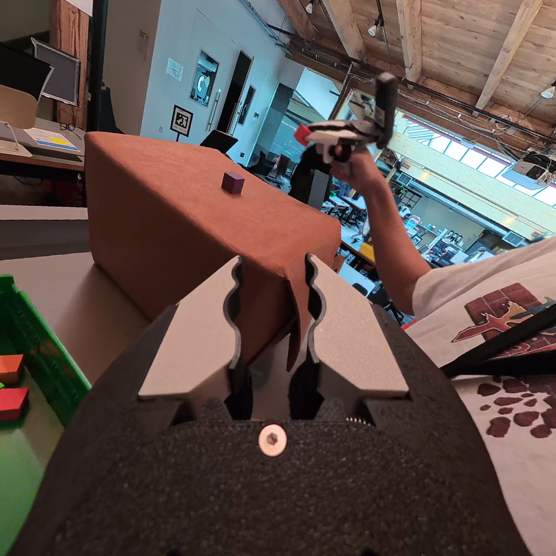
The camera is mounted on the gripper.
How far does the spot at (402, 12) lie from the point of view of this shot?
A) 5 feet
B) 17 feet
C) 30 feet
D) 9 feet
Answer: D) 9 feet
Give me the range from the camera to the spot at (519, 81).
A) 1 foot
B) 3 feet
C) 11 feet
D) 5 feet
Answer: C) 11 feet
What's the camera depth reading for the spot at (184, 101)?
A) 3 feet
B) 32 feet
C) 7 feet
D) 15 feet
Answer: D) 15 feet
